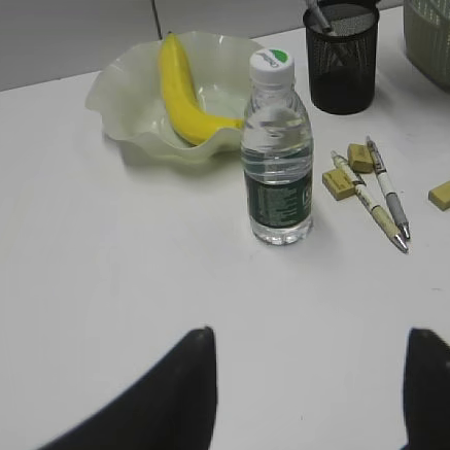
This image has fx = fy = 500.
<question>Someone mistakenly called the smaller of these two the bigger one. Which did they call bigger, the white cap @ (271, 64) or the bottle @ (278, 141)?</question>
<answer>the white cap</answer>
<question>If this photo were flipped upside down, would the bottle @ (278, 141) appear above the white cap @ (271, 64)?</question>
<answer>yes</answer>
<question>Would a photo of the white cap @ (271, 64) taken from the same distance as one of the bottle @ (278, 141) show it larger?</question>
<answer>no</answer>
